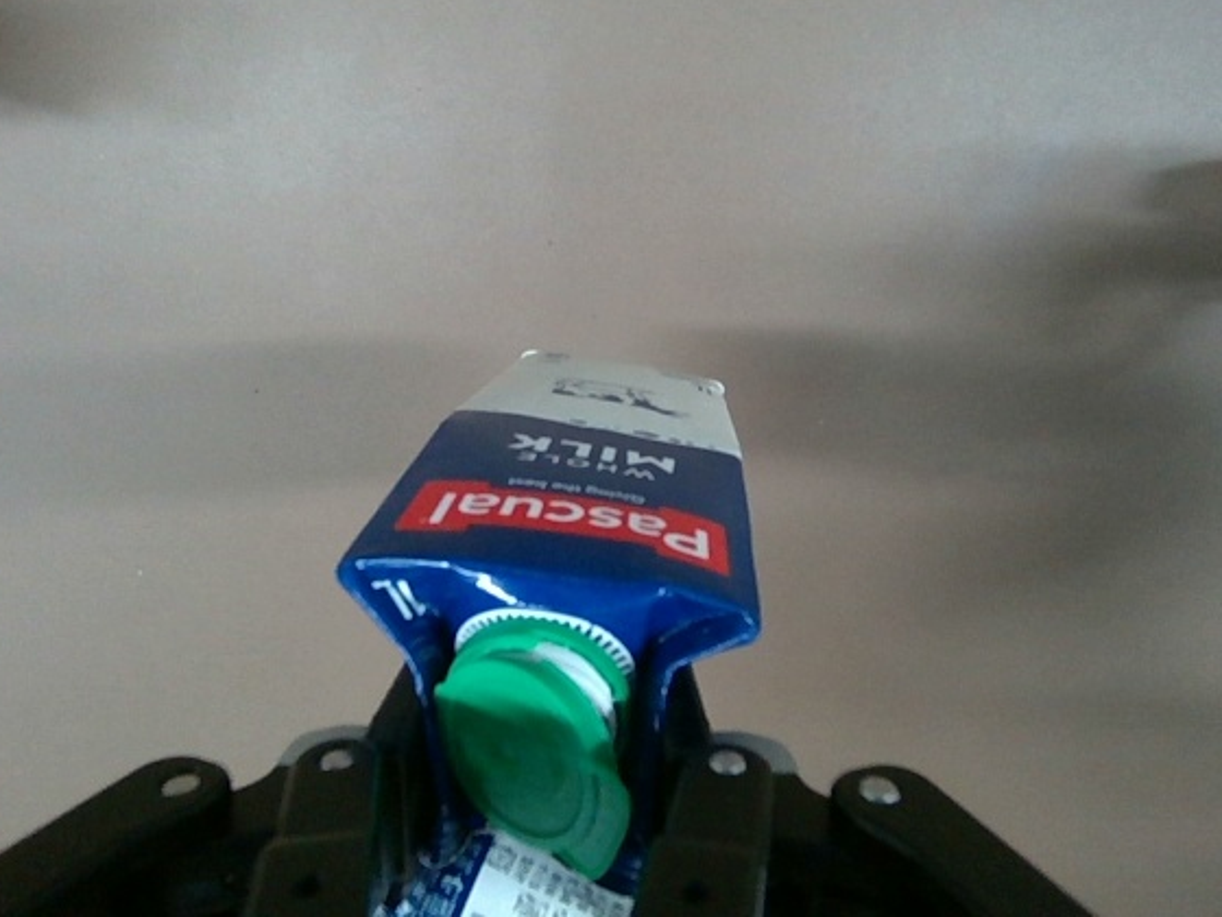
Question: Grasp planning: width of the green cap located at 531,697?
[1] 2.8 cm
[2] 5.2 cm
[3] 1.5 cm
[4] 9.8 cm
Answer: [1]

